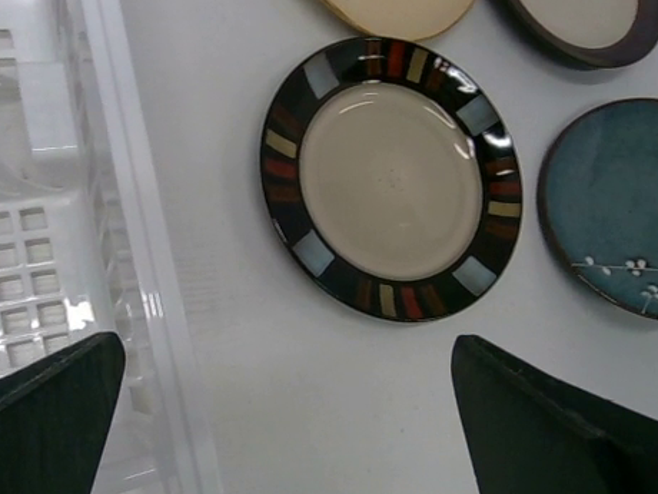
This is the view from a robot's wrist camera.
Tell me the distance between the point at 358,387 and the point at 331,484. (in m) 0.07 meters
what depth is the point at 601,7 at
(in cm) 57 centimeters
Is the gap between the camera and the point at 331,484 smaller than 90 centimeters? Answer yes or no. Yes
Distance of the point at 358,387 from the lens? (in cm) 40 centimeters
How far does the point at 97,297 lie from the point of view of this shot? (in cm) 34 centimeters
